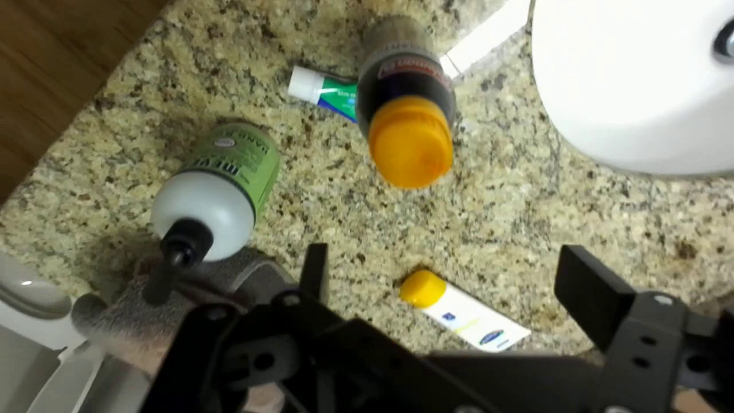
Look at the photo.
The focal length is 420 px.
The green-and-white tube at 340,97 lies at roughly 32.8 cm from the camera.
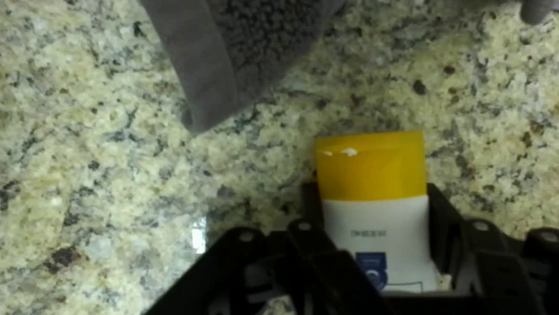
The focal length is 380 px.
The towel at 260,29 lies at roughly 12.1 cm from the camera.
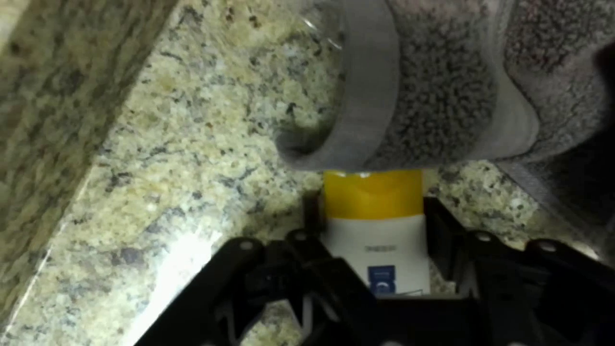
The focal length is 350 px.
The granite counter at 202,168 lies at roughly 16.0 cm from the camera.
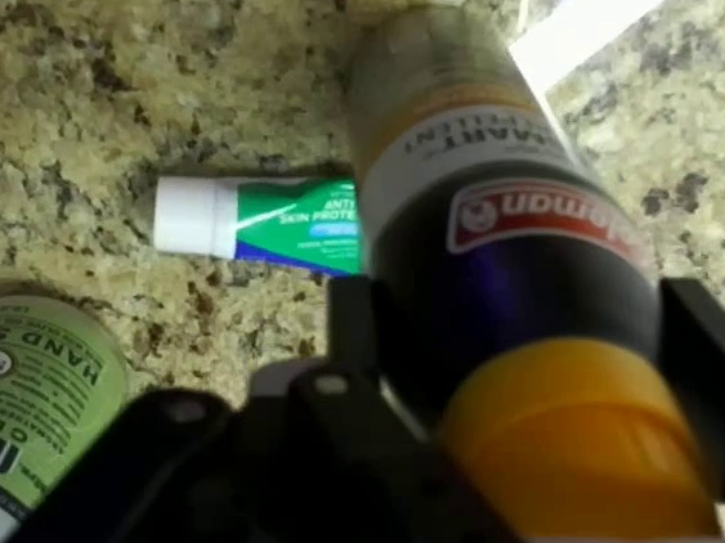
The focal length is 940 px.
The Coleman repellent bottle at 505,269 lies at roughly 14.3 cm from the camera.
